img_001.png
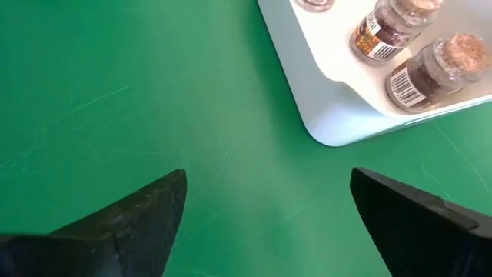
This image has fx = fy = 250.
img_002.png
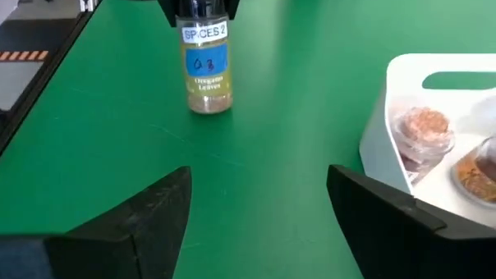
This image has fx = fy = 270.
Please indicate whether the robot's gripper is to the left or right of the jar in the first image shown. left
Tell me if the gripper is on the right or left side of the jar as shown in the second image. left
